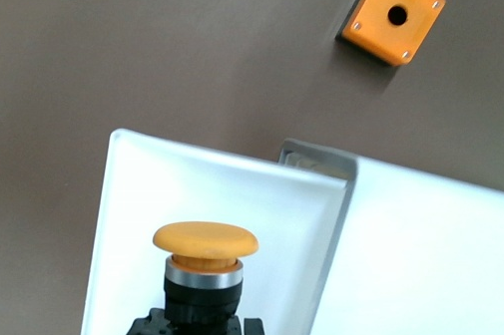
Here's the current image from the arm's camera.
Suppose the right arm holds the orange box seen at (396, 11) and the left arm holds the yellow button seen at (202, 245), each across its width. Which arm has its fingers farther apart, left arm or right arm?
right arm
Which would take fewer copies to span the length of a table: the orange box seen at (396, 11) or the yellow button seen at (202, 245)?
the orange box
